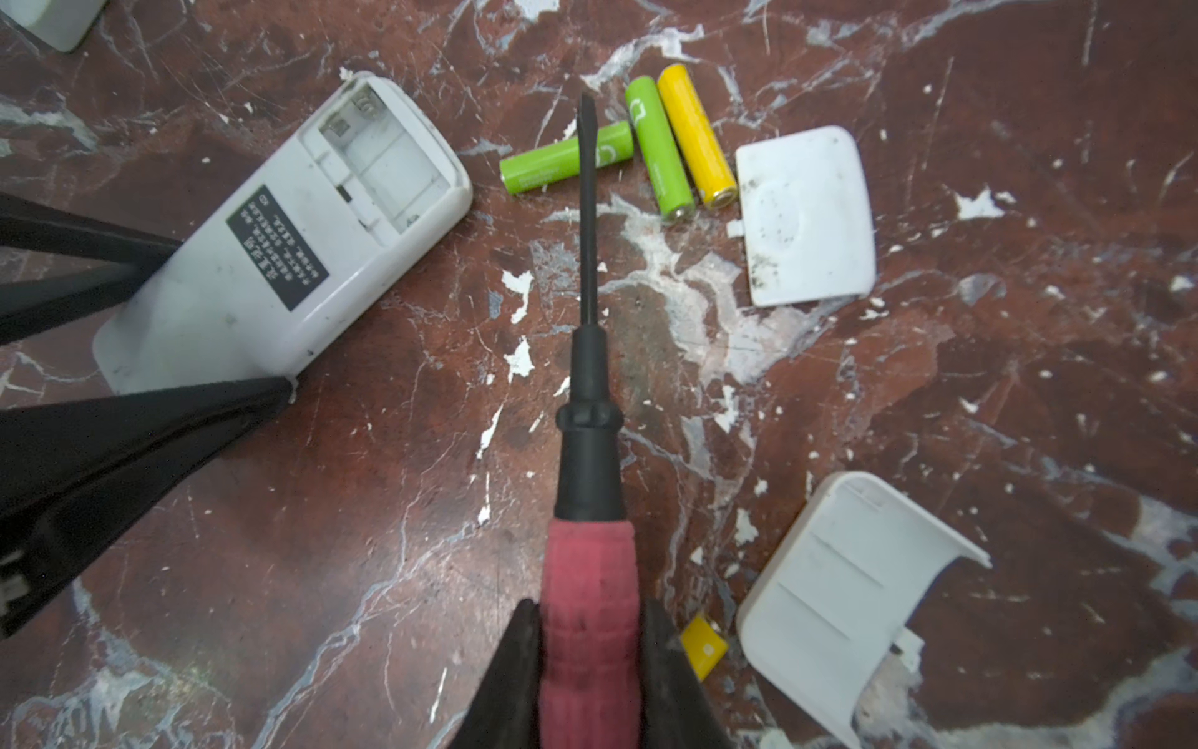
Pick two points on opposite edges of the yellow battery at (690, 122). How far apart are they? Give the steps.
Actual size: about 4.6 cm
Edges: (667, 67), (724, 204)
Apparent size = sqrt((724 - 667)^2 + (204 - 67)^2) = 148 px
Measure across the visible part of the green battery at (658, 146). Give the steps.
Actual size: about 4.6 cm
Edges: (637, 79), (681, 219)
Apparent size = sqrt((681 - 637)^2 + (219 - 79)^2) = 147 px
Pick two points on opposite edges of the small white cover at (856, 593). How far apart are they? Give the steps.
Actual size: about 5.6 cm
Edges: (785, 693), (919, 506)
Apparent size = sqrt((919 - 785)^2 + (693 - 506)^2) = 230 px
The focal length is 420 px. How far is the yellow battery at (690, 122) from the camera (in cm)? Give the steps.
Distance = focal length * actual size / apparent size = 420 * 4.6 / 148 = 13.1 cm
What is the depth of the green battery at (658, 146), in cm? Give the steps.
Distance = focal length * actual size / apparent size = 420 * 4.6 / 147 = 13.1 cm
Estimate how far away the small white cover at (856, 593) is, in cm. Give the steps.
Distance = focal length * actual size / apparent size = 420 * 5.6 / 230 = 10.2 cm
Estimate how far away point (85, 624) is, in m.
0.150
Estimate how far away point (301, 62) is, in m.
0.166
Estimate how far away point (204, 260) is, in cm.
13.6
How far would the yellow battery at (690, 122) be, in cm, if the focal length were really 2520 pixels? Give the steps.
Distance = focal length * actual size / apparent size = 2520 * 4.6 / 148 = 78.3 cm
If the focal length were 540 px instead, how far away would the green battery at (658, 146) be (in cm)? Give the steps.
Distance = focal length * actual size / apparent size = 540 * 4.6 / 147 = 16.9 cm
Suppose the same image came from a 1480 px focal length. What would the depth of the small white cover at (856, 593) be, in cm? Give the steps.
Distance = focal length * actual size / apparent size = 1480 * 5.6 / 230 = 36.0 cm
